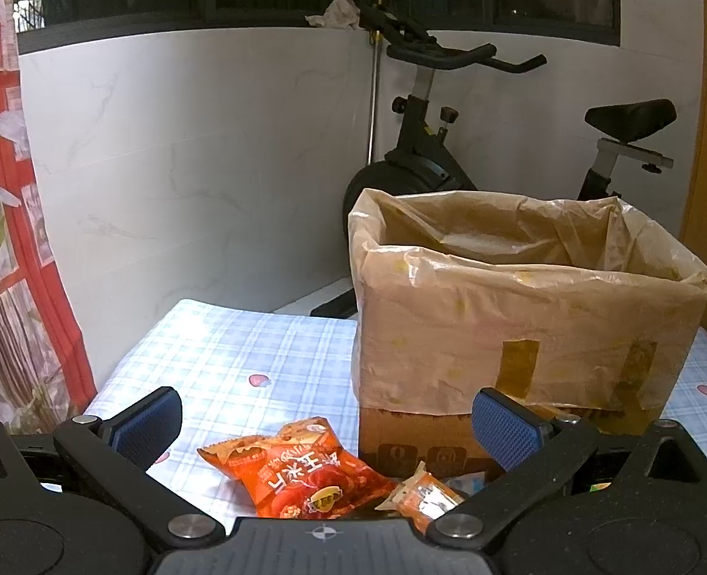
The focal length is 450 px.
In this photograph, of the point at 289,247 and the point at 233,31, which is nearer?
the point at 233,31

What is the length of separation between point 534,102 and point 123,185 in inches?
48.57

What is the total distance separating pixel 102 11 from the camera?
95.5 centimetres

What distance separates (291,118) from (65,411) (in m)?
1.12

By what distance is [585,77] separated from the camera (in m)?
1.12

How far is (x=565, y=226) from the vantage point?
47.9 cm

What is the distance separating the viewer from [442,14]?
4.864 feet

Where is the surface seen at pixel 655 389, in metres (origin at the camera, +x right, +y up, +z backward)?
(0.271, -0.090, -0.334)

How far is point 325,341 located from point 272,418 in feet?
0.54

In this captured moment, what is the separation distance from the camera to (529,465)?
78mm

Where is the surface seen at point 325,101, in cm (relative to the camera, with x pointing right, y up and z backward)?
(-9.2, 64.9, -150.4)

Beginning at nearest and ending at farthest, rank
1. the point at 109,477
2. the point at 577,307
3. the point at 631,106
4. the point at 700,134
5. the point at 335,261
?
the point at 109,477, the point at 577,307, the point at 700,134, the point at 631,106, the point at 335,261

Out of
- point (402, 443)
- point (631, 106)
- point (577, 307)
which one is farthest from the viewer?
point (631, 106)

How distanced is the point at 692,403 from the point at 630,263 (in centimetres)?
24.6

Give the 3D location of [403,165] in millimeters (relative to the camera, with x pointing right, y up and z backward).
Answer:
(158, 375, -1368)

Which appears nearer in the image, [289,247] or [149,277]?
[149,277]

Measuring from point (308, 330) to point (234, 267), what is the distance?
33.74 inches

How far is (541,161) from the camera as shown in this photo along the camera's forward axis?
1.33 m

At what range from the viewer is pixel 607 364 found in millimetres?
326

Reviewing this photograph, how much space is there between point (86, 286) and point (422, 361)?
105.5 centimetres

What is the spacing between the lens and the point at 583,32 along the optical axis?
110.3 centimetres

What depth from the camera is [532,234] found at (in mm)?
488

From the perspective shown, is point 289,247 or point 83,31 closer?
point 83,31
